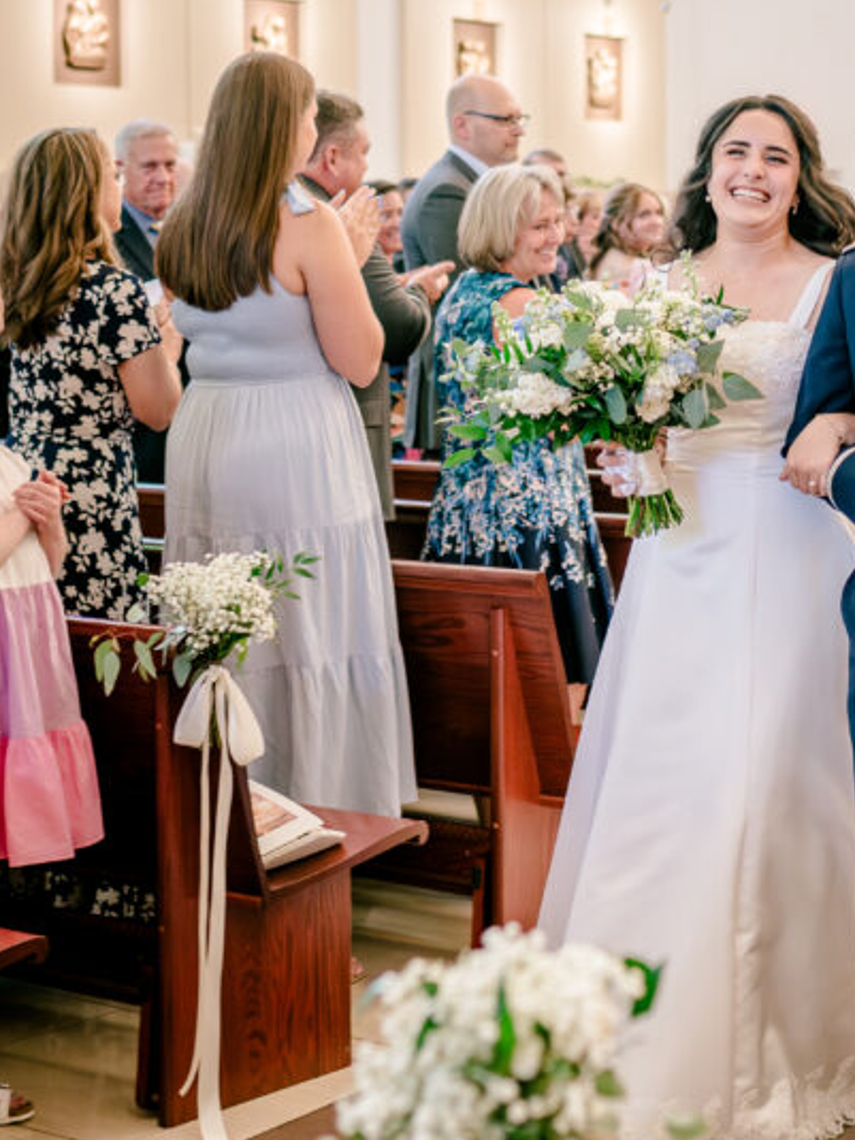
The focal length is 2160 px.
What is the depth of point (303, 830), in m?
4.105
